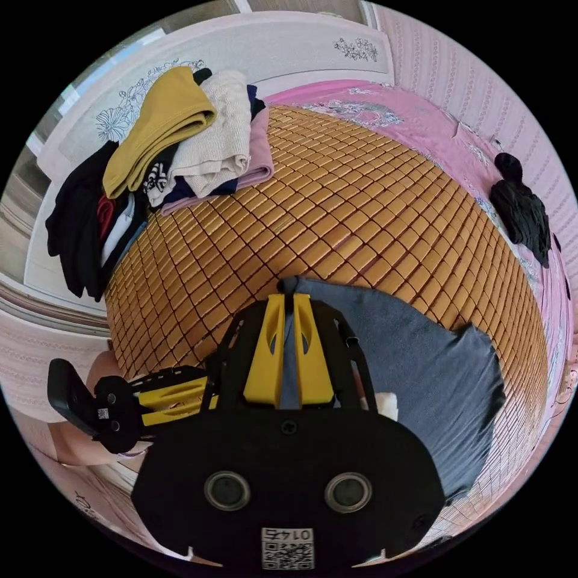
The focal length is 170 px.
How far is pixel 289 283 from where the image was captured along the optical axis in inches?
6.95

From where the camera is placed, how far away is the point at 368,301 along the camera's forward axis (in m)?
0.164

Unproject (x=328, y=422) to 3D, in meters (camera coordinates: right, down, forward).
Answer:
(0.013, 0.041, 0.044)

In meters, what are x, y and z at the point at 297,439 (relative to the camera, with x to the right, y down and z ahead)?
(0.002, 0.045, 0.040)

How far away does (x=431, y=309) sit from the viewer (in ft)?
0.495

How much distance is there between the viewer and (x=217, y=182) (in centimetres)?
21.0

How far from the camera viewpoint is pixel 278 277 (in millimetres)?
192

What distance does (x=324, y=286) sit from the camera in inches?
6.70

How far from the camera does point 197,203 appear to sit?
26.1cm

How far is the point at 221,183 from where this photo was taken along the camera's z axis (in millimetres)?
214

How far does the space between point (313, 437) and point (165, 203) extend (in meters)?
0.388

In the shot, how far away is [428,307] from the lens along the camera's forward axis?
15.2 cm

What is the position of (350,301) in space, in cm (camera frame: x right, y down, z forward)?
(6.1, 0.8, 16.4)
